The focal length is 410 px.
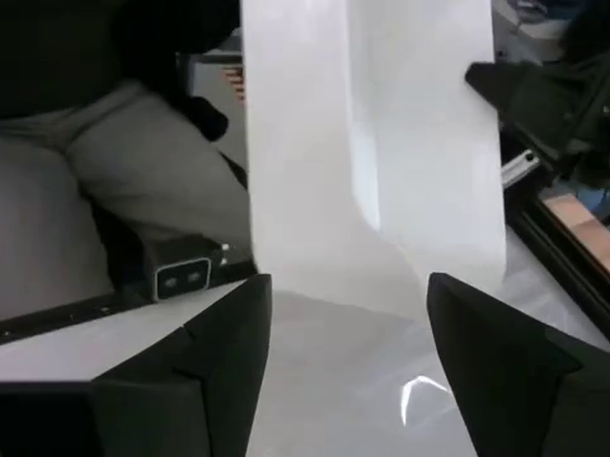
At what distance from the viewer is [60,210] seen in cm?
61.0

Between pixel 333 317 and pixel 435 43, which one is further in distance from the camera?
pixel 333 317

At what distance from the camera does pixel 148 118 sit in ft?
2.297

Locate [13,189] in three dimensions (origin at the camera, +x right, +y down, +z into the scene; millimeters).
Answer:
(-394, -52, 572)

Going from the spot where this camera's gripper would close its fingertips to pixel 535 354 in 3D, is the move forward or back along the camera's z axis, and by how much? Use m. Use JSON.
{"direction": "back", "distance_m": 0.044}

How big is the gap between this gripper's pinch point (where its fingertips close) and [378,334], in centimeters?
29.2

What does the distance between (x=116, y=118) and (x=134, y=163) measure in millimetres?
80

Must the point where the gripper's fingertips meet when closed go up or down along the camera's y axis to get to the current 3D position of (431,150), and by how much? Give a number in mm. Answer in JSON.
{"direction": "up", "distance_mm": 65}

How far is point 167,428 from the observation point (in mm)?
47

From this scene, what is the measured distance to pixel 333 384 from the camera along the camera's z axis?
34.2 centimetres

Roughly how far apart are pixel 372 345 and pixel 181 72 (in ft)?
1.978

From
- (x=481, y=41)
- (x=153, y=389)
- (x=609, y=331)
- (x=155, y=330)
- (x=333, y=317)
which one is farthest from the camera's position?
(x=609, y=331)

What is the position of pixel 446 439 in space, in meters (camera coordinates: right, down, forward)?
(0.117, 0.175, 0.336)

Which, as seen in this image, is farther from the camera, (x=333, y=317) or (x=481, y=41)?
(x=333, y=317)

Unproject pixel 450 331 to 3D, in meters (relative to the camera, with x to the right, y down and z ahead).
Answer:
(0.033, 0.024, 0.094)

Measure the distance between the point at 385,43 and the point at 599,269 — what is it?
0.470m

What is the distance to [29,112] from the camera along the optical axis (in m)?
0.604

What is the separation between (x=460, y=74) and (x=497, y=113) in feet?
0.103

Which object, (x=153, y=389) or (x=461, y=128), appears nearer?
(x=153, y=389)

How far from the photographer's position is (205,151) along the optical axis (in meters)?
0.731

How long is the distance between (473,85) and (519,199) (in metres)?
0.362

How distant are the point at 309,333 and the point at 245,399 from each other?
0.956ft

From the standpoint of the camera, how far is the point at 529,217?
1.837ft

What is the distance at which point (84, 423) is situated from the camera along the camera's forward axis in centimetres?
3.5

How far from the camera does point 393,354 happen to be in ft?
1.231

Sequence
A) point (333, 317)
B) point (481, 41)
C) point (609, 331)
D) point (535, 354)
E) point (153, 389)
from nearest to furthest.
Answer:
point (153, 389), point (535, 354), point (481, 41), point (333, 317), point (609, 331)

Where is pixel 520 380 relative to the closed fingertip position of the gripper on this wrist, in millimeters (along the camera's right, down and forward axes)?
(21, 8, -40)
